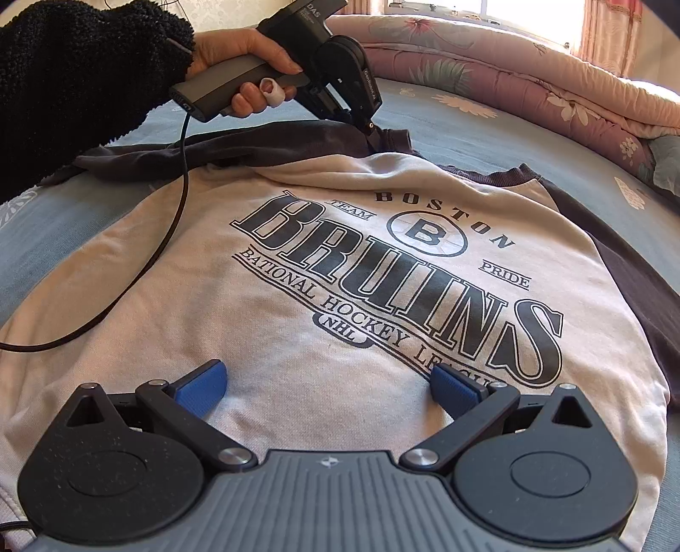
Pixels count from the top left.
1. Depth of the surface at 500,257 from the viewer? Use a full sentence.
The picture puts the surface at 500,257 at a depth of 0.209 m.
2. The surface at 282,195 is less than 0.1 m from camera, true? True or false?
false
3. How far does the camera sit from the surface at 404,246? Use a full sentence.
The surface at 404,246 has a depth from the camera of 0.208 m.
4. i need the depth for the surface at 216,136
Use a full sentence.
The distance between the camera and the surface at 216,136 comes out to 0.300 m.
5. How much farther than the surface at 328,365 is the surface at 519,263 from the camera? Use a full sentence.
The difference in camera distance, the surface at 519,263 minus the surface at 328,365, is 0.057 m.
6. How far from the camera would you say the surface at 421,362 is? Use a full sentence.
The camera sees the surface at 421,362 at a depth of 0.149 m.
